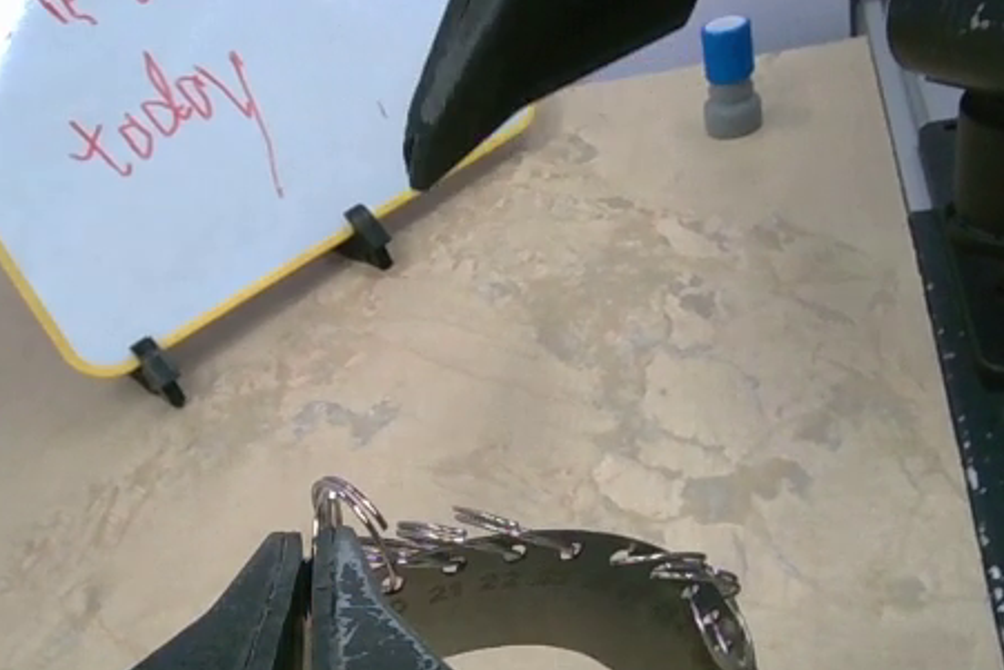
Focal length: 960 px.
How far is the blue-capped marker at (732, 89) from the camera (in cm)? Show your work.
Real span ≈ 6.8 cm
Endpoints: (730, 16), (734, 136)
Span in the image = √((734 - 730)² + (136 - 16)²) = 120 px
Distance from the camera = focal length × real span / span in the image = 960 × 6.8 / 120 = 54.4 cm
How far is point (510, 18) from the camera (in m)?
0.129
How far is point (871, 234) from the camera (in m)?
0.458
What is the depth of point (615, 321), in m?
0.471
